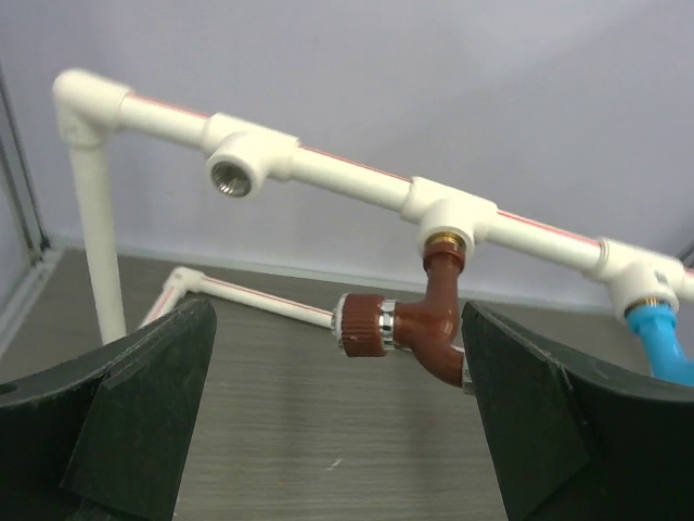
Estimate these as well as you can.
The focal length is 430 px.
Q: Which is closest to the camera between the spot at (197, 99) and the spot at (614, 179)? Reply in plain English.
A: The spot at (197, 99) is nearer.
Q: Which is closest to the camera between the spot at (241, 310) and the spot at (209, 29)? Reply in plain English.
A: The spot at (209, 29) is nearer.
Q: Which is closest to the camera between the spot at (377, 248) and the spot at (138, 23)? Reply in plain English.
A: The spot at (138, 23) is nearer.
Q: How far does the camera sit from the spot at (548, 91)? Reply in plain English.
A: Somewhere near 61.1 cm.
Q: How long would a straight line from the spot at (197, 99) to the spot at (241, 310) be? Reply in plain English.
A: Looks like 32.1 cm.
